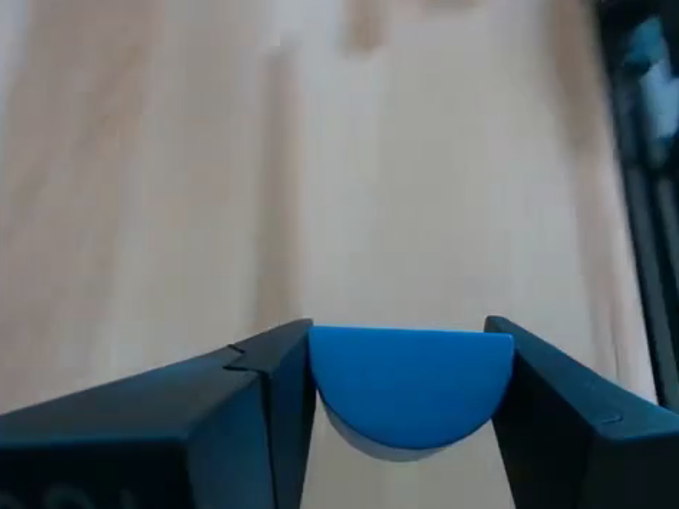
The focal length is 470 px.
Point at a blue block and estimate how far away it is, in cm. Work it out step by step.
Position in the image: (409, 386)
Endpoints: (319, 391), (501, 399)
Span in the image = √((501 − 319)² + (399 − 391)²) = 182 px
Actual span ≈ 3.5 cm
Distance from the camera = focal length × actual span ÷ span in the image = 470 × 3.5 ÷ 182 = 9.0 cm
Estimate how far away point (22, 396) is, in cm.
13.4
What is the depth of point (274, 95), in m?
0.178
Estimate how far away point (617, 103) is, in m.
0.196
